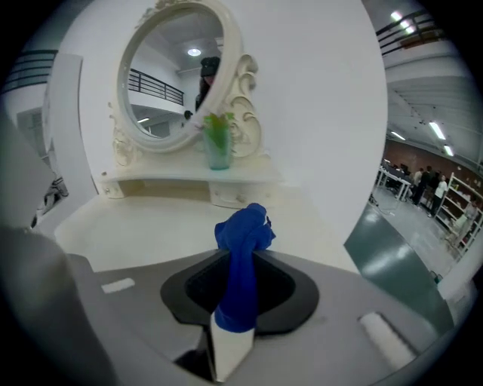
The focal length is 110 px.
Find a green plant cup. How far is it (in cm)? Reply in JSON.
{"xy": [217, 145], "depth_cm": 26.1}
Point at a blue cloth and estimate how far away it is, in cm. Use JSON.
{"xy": [243, 240], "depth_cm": 10.3}
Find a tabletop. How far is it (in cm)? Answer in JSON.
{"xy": [158, 230], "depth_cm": 22.3}
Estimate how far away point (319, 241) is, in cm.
20.2
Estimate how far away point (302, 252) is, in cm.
18.5
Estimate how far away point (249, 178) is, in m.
0.248
